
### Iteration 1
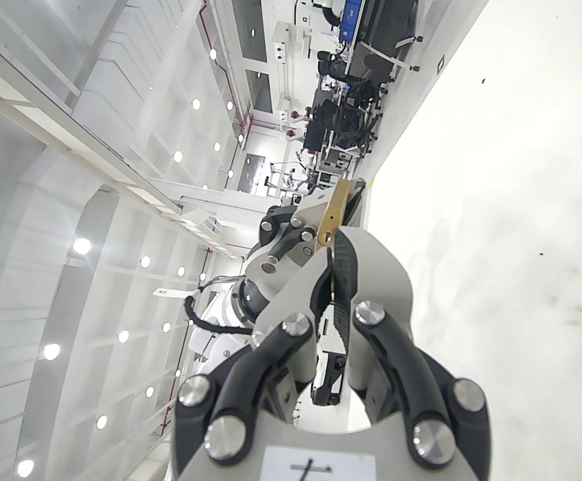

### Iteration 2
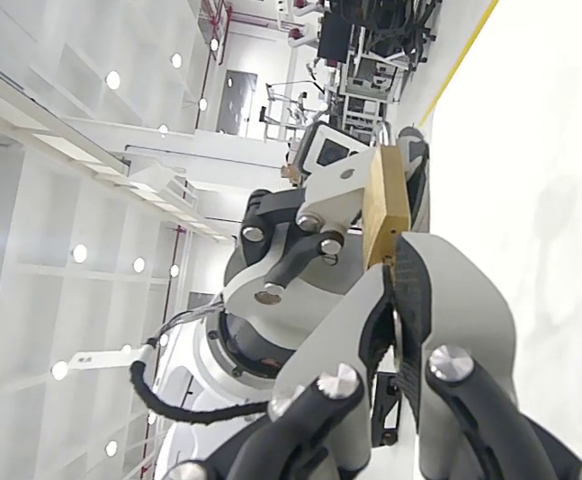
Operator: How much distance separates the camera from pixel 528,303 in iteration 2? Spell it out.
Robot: one foot
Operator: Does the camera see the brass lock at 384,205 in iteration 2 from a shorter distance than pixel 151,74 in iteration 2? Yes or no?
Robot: yes
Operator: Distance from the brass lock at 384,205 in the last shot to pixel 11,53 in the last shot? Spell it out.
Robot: fifteen feet
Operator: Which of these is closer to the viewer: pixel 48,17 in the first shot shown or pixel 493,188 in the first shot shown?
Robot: pixel 493,188 in the first shot shown
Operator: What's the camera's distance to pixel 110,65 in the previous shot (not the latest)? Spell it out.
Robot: eleven feet
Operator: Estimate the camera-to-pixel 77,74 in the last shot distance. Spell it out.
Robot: fifteen feet
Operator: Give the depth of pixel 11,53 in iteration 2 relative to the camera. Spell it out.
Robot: thirteen feet
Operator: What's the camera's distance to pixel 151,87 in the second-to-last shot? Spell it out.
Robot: fourteen feet
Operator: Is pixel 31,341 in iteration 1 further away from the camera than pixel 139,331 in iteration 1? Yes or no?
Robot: no
